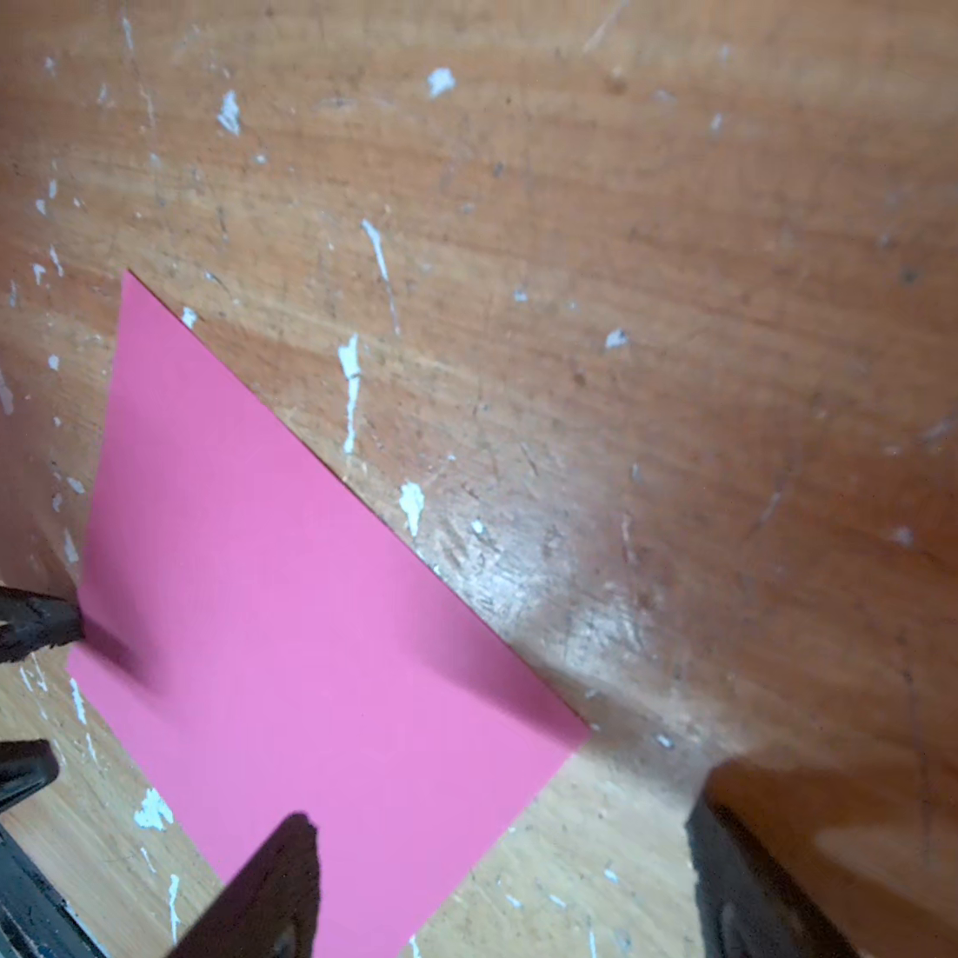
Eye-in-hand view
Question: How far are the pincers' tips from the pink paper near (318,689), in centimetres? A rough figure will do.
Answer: 7 centimetres

